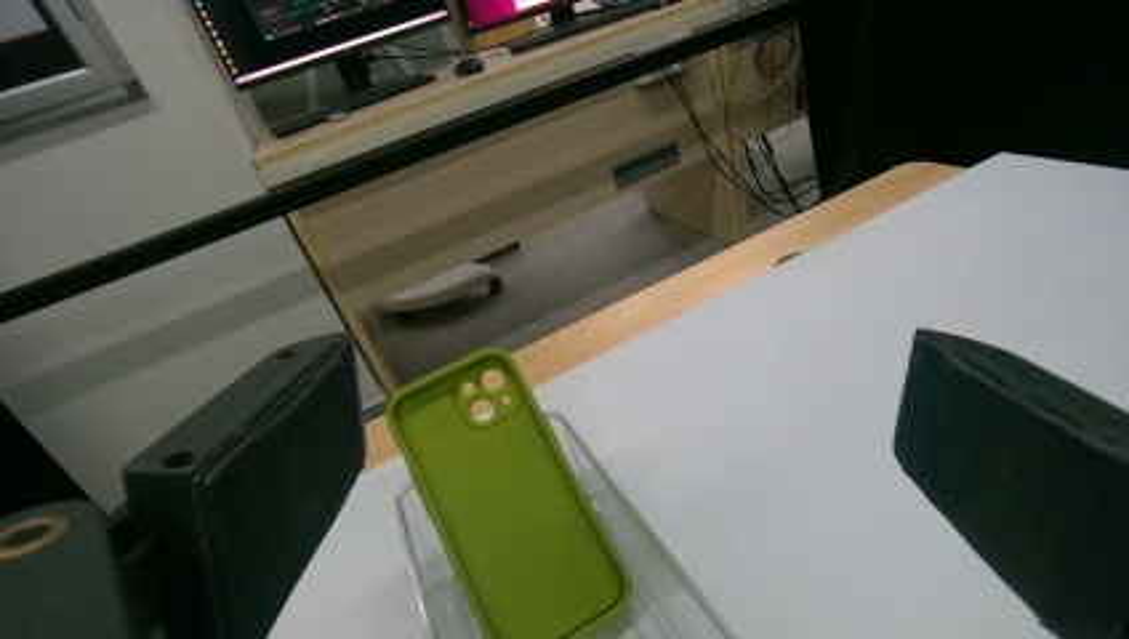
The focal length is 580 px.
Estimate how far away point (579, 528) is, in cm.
29.8
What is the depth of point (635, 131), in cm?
153.9
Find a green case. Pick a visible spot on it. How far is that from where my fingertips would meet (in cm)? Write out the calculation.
Where the fingertips would meet: pixel (615, 357), depth ≈ 11.4 cm
Green case: pixel (528, 541), depth ≈ 29.5 cm
Forward = object depth - fingertip depth = 29.5 - 11.4 = 18.1 cm
Right of the fingertips ≈ -2.9 cm
Down from the fingertips ≈ 10.7 cm
Total distance = √(forward² + right² + down²) = √(18.1² + (-2.9)² + 10.7²) = 21.2 cm
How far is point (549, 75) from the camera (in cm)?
135.9
